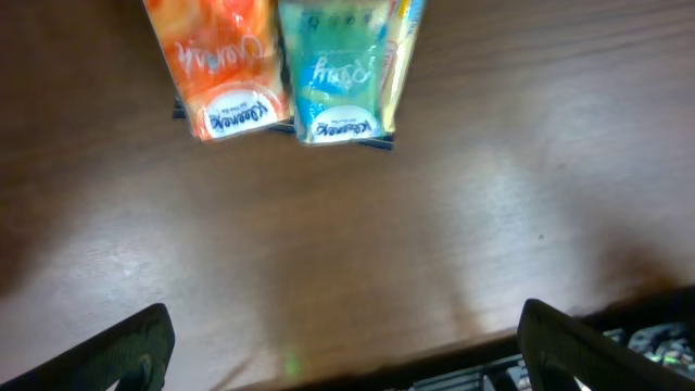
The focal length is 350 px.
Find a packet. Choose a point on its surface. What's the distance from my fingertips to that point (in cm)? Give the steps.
Where the fingertips would meet: at (345, 321), depth ~ 9.5 cm
Packet: at (215, 33), depth ~ 15.7 cm
Ahead = object depth - fingertip depth = 15.7 - 9.5 = 6.2 cm
Right of the fingertips ~ -5.9 cm
Down from the fingertips ~ -10.7 cm
Straight-line distance = sqrt(ahead**2 + right**2 + down**2) = sqrt(6.2**2 + (-5.9)**2 + (-10.7)**2) = 13.7 cm
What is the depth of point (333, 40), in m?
0.161
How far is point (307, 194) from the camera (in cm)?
26.7
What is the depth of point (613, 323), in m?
0.428
